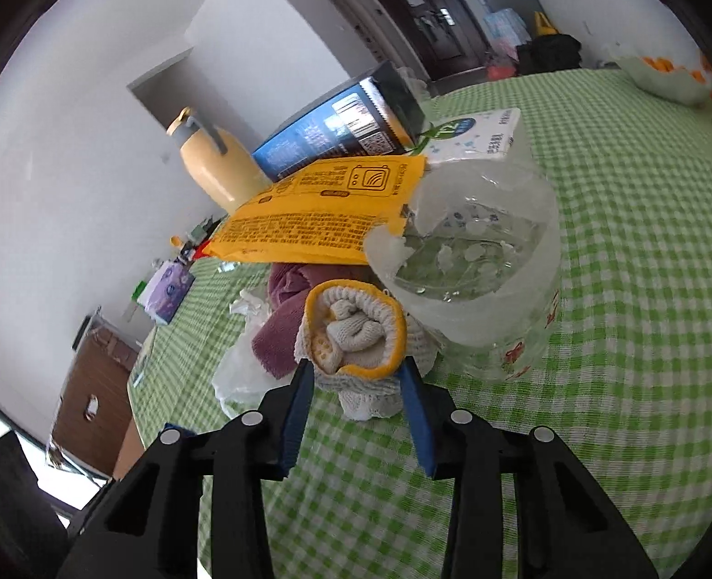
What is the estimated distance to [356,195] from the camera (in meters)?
0.171

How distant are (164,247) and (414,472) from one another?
2.809 meters

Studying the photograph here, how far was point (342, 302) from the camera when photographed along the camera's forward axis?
0.134 metres

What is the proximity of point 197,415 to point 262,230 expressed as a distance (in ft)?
0.736

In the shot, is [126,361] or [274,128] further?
[274,128]

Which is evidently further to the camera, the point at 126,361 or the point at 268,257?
the point at 126,361

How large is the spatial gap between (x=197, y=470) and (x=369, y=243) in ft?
0.332

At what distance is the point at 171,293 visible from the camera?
546mm

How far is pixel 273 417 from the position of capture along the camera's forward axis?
0.081 meters

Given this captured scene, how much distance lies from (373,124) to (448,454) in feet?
0.614

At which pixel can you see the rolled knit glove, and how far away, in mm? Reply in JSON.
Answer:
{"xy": [355, 342], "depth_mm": 126}

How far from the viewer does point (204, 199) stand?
249.8cm

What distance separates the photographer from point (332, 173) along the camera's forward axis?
0.187m

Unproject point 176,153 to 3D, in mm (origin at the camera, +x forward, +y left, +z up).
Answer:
(2206, 1839, 1393)

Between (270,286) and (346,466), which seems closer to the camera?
(346,466)

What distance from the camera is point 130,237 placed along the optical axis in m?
1.918

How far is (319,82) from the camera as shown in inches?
89.32

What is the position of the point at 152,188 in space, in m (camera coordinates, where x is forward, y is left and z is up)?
(2.057, 1.952, 0.969)

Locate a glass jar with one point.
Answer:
[487, 273]
